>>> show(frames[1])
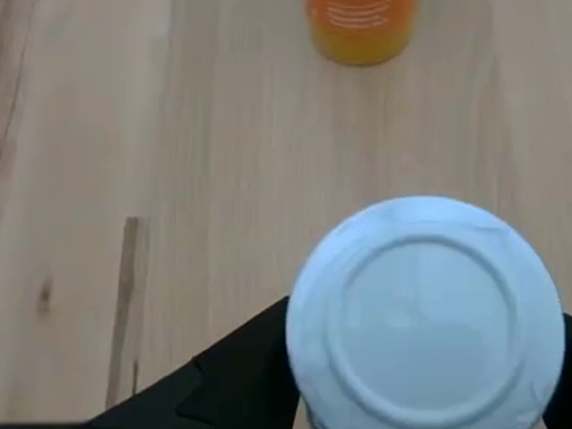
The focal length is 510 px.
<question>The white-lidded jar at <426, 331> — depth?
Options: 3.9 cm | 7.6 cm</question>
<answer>7.6 cm</answer>
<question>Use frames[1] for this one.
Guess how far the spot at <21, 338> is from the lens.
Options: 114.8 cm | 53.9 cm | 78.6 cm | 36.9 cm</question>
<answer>36.9 cm</answer>
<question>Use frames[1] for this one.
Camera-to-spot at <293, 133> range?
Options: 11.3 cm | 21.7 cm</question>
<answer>21.7 cm</answer>
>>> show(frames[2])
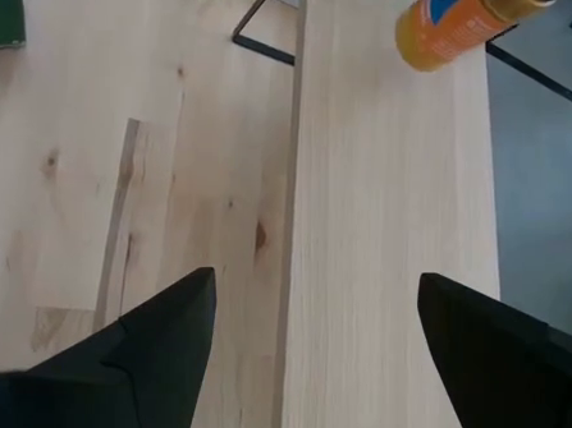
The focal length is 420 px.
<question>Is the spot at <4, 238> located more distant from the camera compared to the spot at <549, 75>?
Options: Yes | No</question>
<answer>No</answer>
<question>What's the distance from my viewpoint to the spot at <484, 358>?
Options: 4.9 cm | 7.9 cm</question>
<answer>7.9 cm</answer>
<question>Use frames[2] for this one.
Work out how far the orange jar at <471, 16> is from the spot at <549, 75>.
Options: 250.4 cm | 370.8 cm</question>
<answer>250.4 cm</answer>
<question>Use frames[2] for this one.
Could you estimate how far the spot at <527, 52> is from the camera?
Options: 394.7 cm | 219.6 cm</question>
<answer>219.6 cm</answer>
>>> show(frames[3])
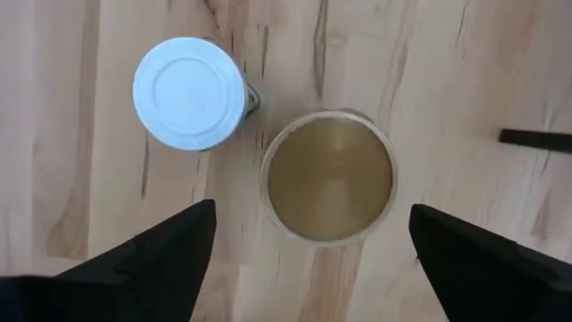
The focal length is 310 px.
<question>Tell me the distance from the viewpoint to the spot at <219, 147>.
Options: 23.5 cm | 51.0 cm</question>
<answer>23.5 cm</answer>
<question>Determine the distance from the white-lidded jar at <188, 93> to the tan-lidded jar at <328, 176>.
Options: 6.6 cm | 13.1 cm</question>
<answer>6.6 cm</answer>
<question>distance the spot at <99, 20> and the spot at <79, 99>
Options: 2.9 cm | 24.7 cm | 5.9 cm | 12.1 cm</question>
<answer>5.9 cm</answer>
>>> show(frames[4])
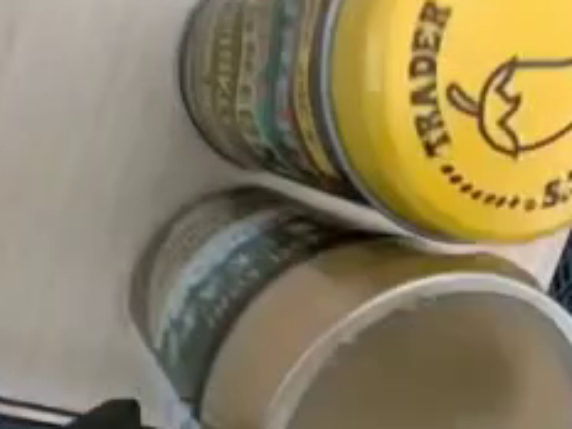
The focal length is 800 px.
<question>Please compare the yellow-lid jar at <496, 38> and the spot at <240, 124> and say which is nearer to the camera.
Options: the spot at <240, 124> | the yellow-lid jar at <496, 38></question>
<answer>the yellow-lid jar at <496, 38></answer>
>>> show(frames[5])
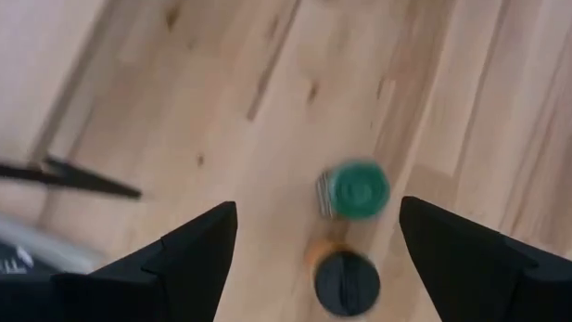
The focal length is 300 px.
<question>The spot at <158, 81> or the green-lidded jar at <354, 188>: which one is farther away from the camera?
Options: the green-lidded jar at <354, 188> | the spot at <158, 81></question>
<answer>the spot at <158, 81></answer>
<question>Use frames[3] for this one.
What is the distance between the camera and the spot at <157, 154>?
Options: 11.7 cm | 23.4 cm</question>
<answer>23.4 cm</answer>
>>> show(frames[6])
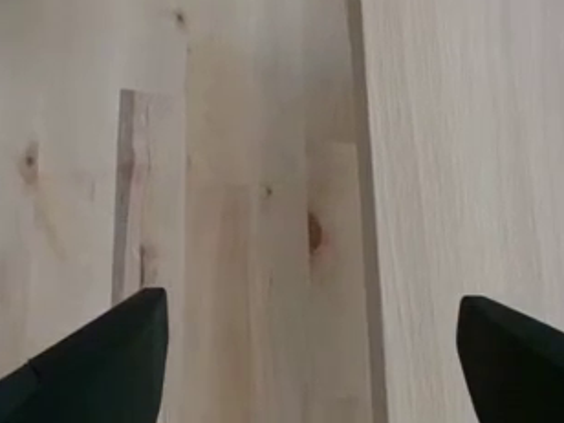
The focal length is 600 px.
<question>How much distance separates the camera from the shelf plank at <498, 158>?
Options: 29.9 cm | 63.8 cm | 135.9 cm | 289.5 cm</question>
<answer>29.9 cm</answer>
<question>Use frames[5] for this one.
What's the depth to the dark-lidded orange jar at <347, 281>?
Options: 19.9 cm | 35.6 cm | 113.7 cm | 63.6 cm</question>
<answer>19.9 cm</answer>
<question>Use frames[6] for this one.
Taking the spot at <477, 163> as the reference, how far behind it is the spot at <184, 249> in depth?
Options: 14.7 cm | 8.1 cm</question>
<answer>8.1 cm</answer>
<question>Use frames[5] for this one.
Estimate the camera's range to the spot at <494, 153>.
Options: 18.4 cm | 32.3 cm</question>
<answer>32.3 cm</answer>
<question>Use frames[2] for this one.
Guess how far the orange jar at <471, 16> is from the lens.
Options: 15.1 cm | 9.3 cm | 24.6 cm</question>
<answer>24.6 cm</answer>
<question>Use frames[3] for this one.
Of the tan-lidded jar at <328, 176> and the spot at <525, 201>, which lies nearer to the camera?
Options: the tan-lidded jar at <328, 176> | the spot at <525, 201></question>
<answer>the tan-lidded jar at <328, 176></answer>
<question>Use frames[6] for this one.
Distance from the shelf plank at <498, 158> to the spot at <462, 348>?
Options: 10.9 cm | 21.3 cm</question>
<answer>21.3 cm</answer>
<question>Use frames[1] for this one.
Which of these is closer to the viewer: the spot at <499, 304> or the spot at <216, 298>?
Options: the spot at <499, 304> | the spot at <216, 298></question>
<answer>the spot at <499, 304></answer>
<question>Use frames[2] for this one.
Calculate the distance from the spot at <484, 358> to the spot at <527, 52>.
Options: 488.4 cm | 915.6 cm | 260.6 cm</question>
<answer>260.6 cm</answer>
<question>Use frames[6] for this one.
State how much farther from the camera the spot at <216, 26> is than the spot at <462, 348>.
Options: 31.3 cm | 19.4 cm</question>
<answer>31.3 cm</answer>
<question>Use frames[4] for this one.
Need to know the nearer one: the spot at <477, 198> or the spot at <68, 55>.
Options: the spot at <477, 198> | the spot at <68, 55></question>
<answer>the spot at <477, 198></answer>
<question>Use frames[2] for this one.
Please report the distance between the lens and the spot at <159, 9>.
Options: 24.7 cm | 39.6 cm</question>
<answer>39.6 cm</answer>
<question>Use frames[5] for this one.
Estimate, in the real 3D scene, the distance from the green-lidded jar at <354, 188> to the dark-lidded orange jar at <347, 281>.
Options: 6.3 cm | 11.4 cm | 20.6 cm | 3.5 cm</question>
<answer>6.3 cm</answer>
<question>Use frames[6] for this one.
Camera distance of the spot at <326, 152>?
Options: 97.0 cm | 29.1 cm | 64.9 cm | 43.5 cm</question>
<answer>43.5 cm</answer>
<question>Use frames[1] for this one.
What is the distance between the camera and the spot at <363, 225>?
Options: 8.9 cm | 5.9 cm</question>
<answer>8.9 cm</answer>
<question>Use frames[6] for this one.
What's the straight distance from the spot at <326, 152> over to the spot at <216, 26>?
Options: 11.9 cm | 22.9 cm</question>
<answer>11.9 cm</answer>
